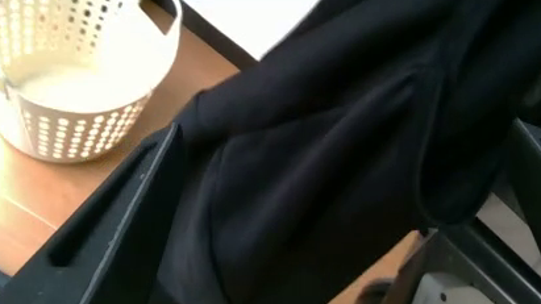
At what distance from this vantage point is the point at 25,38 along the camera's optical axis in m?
1.152

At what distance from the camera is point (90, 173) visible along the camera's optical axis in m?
1.225

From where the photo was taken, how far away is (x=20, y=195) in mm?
1121

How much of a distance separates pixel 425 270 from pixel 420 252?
3.0 centimetres

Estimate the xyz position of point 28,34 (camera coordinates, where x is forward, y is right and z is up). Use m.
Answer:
(1.149, -0.610, 0.298)

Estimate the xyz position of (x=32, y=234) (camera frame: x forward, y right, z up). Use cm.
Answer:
(108.9, -57.1, -20.1)

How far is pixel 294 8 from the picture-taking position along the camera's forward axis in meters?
1.438

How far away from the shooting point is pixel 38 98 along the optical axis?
1.208m

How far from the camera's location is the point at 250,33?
161.0 centimetres

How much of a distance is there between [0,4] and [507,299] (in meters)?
1.143

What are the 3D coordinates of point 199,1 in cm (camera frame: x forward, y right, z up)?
(164.3, -26.2, 56.6)

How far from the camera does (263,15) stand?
60.01 inches

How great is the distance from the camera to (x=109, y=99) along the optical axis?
130.4 centimetres

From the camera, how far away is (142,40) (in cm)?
122.5

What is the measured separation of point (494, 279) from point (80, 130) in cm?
90.7

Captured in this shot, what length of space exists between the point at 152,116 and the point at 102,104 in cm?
18.3
